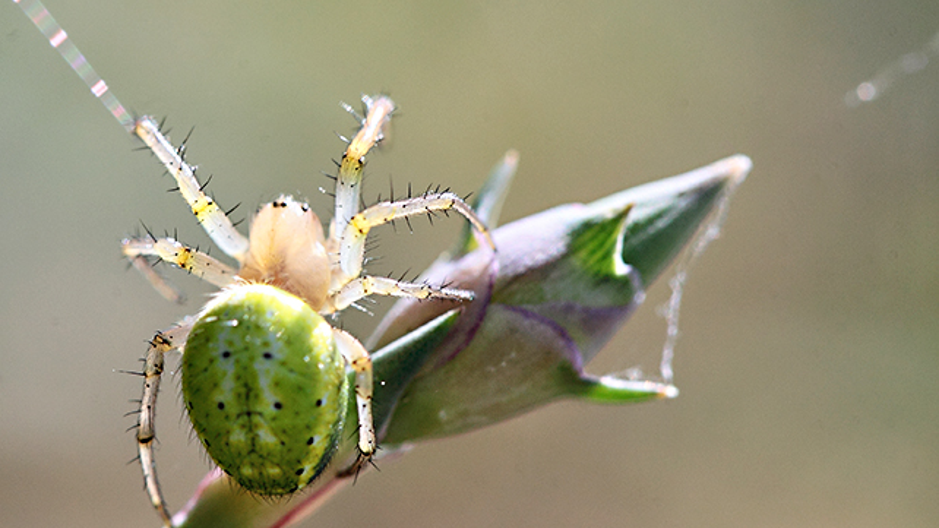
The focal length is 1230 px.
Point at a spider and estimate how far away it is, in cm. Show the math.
Position in the image: (277, 323)
Edges: (168, 522), (364, 98)
Apparent size = √((364 - 168)² + (522 - 98)²) = 467 px
Real size ≈ 1.2 cm
Distance from the camera = focal length · real size / apparent size = 1230 · 1.2 / 467 = 3.2 cm
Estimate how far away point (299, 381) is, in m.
0.031
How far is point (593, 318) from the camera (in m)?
0.035
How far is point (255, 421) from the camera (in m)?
0.030
